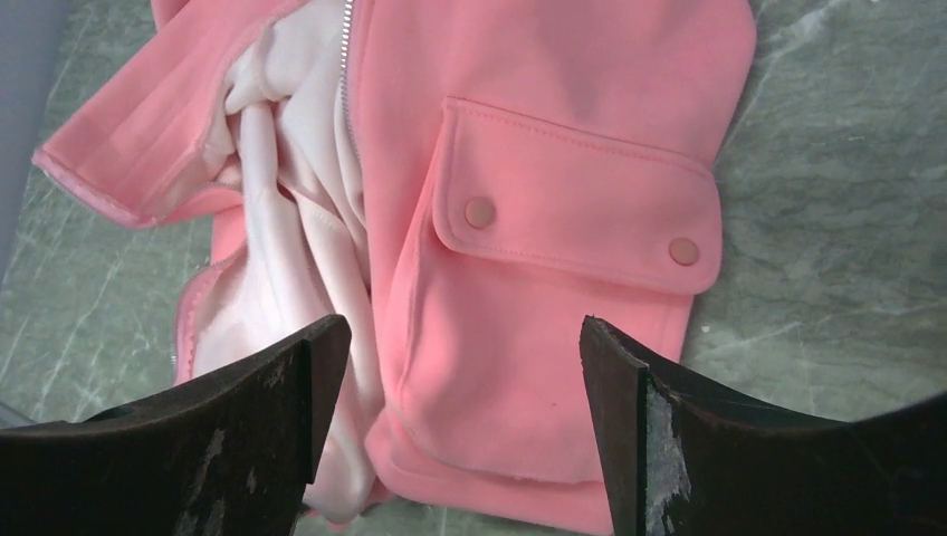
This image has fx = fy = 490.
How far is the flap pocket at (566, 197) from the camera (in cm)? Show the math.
Real span ≈ 15.2 cm
Edges: (441, 172), (720, 228)
Apparent span = sqrt((720 - 441)^2 + (228 - 172)^2) = 285 px
Depth = focal length * real span / apparent span = 490 * 15.2 / 285 = 26.1 cm
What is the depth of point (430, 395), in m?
0.232
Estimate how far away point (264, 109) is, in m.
0.311
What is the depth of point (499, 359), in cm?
24.9
